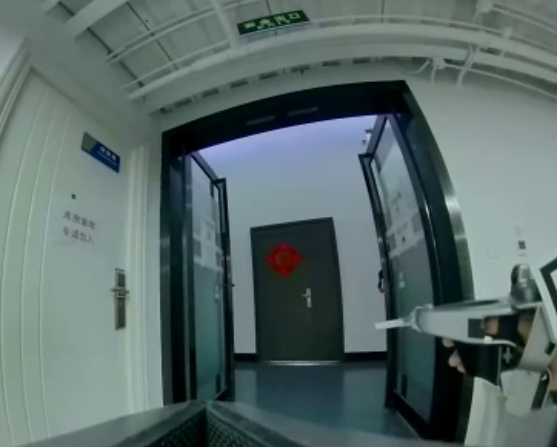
Input: Distance from camera to point (365, 285) minus distance to point (294, 105): what is it?
Output: 1.97m
Input: How far apart are point (357, 124) and point (2, 301) in real space, point to point?
Output: 5.58m
Input: Next: point (216, 130) or point (2, 301), which is closer to the camera?
Output: point (2, 301)
Input: If I'm looking through this camera, how far away is point (223, 296)?
Output: 2.06m
Input: Between point (148, 157) and point (365, 285), what's the distance?
Output: 3.59m
Input: From the camera's point of view, which is nearer: point (148, 157) or point (357, 124)?
Output: point (148, 157)
